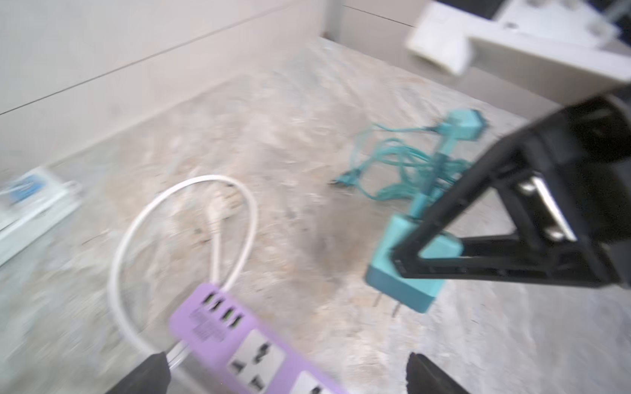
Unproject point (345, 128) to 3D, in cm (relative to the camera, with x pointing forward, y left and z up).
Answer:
(44.2, -4.7, 10.3)

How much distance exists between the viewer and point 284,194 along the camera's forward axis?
34.3 cm

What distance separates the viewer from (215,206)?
31.3 centimetres

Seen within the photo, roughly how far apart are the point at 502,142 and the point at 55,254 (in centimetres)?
42.4

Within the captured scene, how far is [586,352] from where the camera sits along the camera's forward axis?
251 millimetres

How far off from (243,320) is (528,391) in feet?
0.823

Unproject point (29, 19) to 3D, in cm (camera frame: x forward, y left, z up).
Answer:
(30.0, 36.1, 21.1)

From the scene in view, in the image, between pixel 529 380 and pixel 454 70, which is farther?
pixel 529 380

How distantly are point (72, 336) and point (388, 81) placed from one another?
23.88 inches

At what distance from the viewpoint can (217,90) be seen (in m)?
0.497

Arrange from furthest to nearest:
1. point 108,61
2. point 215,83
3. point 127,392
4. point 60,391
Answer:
point 215,83, point 108,61, point 60,391, point 127,392

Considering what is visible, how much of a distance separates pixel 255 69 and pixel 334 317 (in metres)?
0.501

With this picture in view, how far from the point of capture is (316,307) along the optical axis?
0.826 ft

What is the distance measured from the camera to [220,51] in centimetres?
51.1

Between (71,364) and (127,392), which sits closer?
(127,392)

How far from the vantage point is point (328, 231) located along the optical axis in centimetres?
31.1

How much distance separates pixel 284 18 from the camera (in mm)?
588

